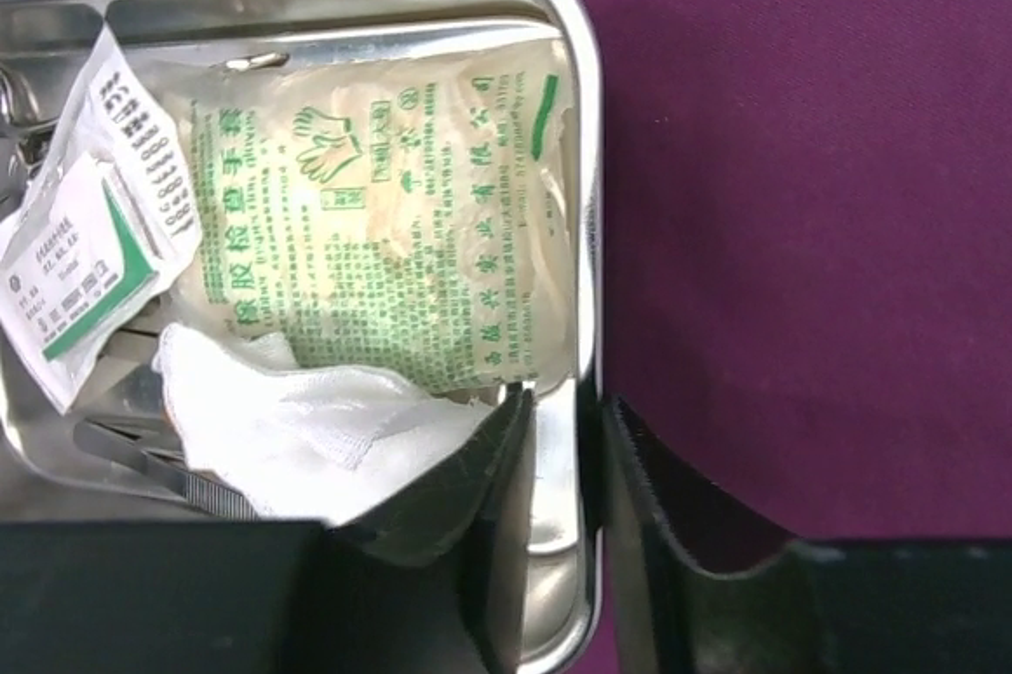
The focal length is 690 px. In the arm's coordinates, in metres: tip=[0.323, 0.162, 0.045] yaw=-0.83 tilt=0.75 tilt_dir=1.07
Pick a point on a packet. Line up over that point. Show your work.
Packet: pixel (101, 235)
Spot straight below the gripper: (567, 406)
Offset right in the image: about -0.125 m
Offset up in the image: about 0.036 m
Image right, in the arm's axes = (cos(yaw), sin(yaw)) = (cos(-0.83), sin(-0.83)) = (0.675, -0.738)
Image up, in the arm's axes = (-sin(yaw), cos(yaw)) = (0.738, 0.675)
Move = offset right * image right + offset up * image up = -0.125 * (0.675, -0.738) + 0.036 * (0.738, 0.675) = (-0.058, 0.117) m
New position = tip + move = (0.323, 0.162) + (-0.058, 0.117) = (0.265, 0.279) m
Distance to move = sqrt((-0.058)^2 + 0.117^2) = 0.131 m
Lined up before moving (within 0.02 m)? 0.131 >= 0.02, so no
